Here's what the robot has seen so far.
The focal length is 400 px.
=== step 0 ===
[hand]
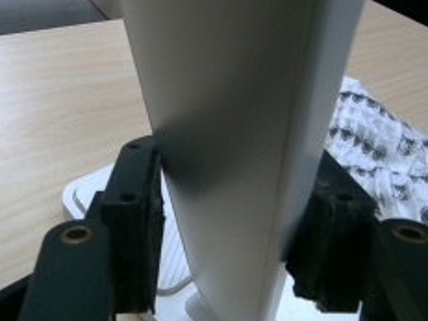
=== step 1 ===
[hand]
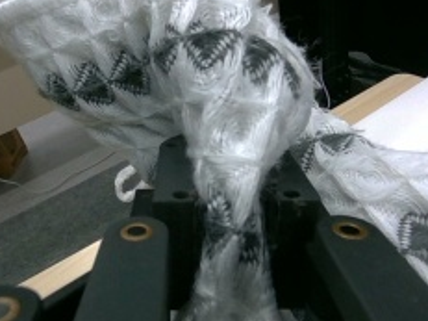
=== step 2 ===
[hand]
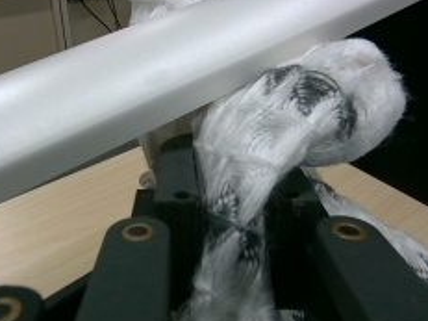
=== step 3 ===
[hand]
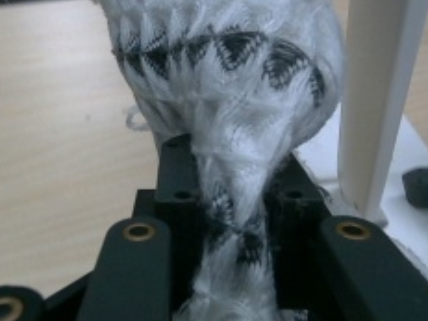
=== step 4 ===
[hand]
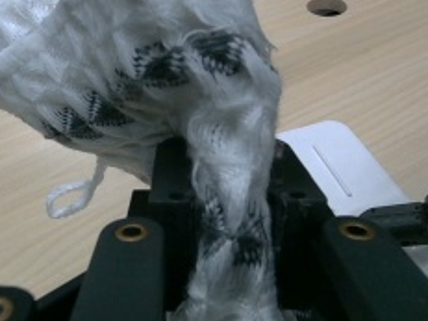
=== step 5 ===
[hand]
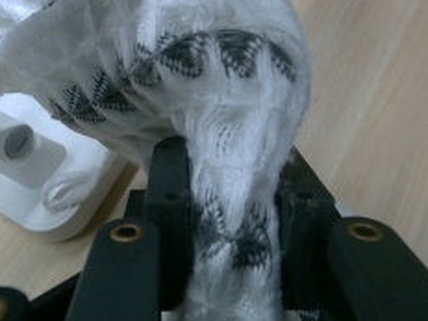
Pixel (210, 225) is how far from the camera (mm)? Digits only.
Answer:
78
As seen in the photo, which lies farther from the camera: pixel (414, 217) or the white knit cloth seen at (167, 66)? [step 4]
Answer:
pixel (414, 217)
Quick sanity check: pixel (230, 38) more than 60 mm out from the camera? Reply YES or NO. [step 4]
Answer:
YES
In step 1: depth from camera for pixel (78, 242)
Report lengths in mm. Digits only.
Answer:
1473
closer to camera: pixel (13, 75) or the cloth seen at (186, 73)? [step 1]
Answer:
cloth seen at (186, 73)
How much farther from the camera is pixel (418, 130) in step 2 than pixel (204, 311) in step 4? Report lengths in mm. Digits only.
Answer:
1072
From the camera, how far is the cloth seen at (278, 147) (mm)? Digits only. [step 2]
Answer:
83
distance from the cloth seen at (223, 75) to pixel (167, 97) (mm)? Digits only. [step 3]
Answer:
14
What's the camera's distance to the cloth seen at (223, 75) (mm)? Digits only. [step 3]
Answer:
84
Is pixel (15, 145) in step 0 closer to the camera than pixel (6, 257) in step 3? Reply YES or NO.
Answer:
NO
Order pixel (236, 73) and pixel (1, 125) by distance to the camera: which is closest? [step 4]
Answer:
pixel (236, 73)
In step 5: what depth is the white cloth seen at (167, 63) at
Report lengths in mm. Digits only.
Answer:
78
